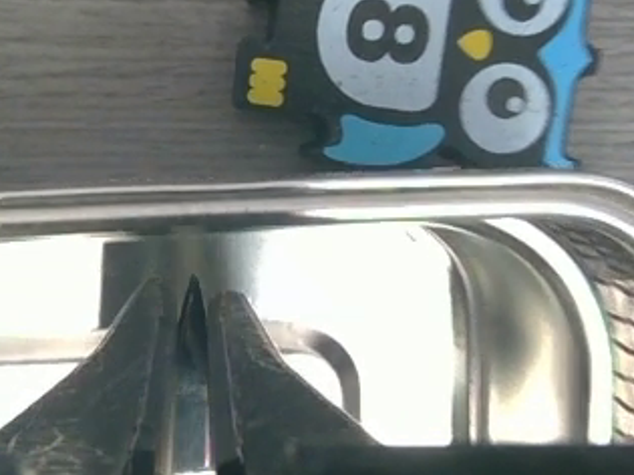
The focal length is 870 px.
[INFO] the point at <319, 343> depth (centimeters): 18.7
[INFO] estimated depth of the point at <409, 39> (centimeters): 17.0
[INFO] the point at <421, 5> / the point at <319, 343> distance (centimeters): 7.2
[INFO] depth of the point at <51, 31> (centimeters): 17.6
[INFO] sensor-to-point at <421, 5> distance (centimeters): 16.9
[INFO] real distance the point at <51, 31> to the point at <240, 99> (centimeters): 4.5
